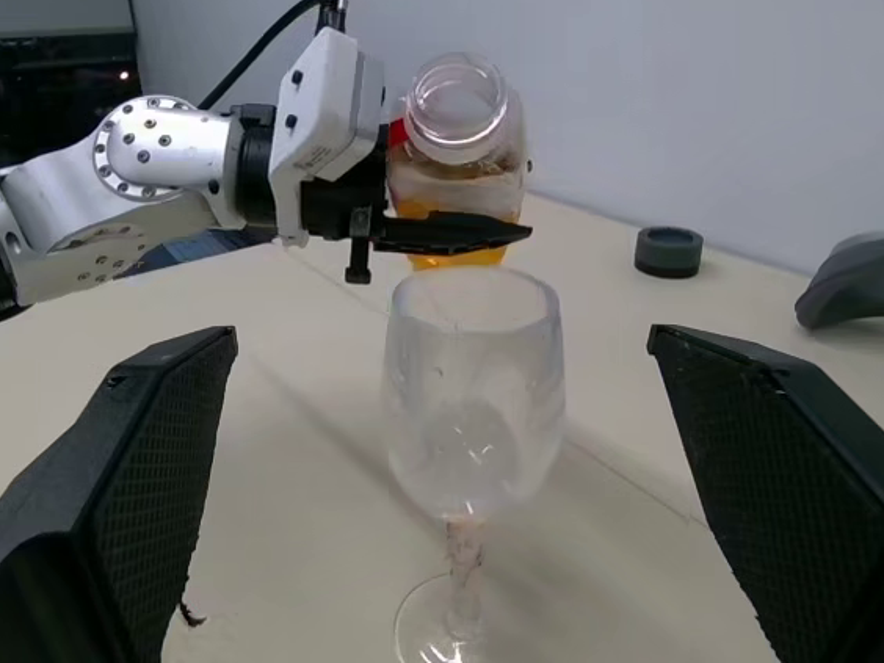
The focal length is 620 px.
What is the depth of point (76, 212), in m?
0.268
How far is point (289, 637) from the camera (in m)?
0.284
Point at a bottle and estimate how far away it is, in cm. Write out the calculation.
Location: (460, 146)
Endpoints: (456, 210), (460, 54)
Apparent size = sqrt((460 - 456)^2 + (210 - 54)^2) = 156 px
Actual size: about 6.7 cm
Depth = focal length * actual size / apparent size = 620 * 6.7 / 156 = 26.6 cm
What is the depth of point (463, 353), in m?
0.200
